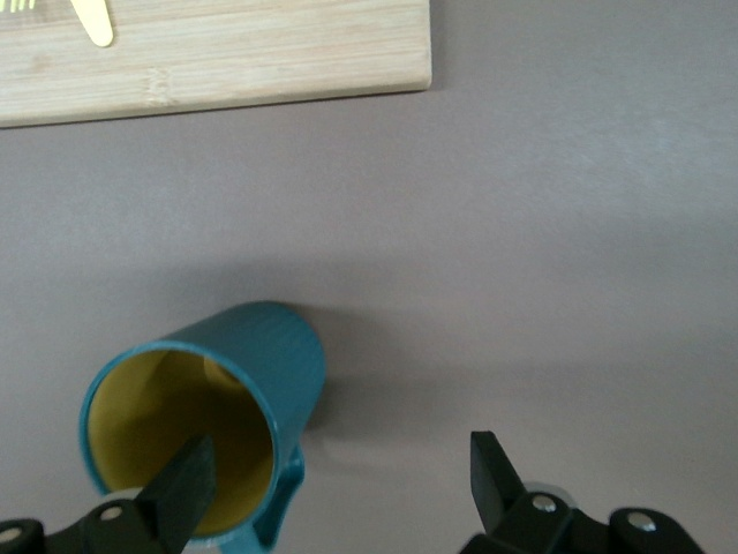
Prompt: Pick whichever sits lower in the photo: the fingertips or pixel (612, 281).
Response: the fingertips

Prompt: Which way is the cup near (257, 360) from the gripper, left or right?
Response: left

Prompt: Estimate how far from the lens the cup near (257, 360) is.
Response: 7 inches

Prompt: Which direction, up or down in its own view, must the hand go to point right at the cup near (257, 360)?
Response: up

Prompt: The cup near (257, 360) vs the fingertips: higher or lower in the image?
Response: higher

